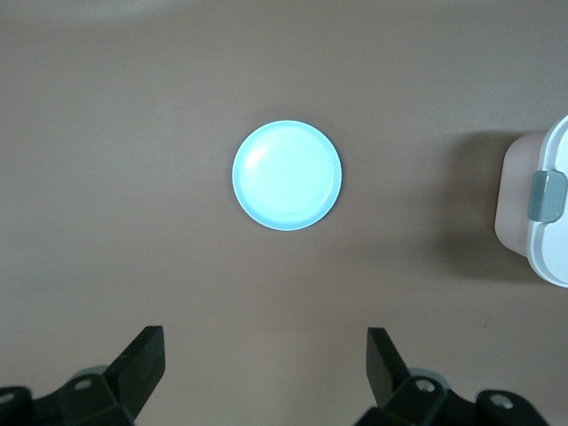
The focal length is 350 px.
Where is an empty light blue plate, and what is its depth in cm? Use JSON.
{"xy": [287, 175], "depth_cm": 59.6}
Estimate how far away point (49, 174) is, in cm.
62.4
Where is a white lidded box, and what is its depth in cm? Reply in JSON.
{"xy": [543, 209], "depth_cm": 43.3}
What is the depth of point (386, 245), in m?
0.610
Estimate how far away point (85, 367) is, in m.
0.673
